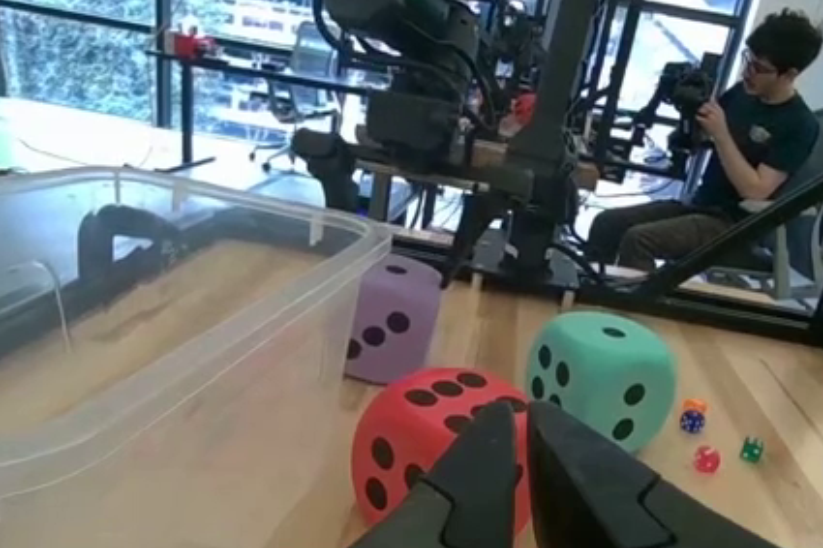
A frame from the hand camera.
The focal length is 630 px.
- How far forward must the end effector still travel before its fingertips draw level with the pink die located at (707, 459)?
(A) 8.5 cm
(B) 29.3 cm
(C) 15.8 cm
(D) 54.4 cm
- (B)
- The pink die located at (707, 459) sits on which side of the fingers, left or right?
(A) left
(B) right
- (B)
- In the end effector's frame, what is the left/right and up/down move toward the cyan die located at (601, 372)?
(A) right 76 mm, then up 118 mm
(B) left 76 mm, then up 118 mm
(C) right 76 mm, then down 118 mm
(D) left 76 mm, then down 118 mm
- (C)
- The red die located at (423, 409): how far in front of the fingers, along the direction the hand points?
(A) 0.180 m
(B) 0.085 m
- (A)
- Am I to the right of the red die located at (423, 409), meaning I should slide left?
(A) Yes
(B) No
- (A)
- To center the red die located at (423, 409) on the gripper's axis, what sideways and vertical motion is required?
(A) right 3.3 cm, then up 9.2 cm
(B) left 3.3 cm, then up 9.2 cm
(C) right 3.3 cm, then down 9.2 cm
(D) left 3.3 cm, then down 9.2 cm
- (D)
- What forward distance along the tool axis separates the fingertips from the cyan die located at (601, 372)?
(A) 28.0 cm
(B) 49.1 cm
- (A)
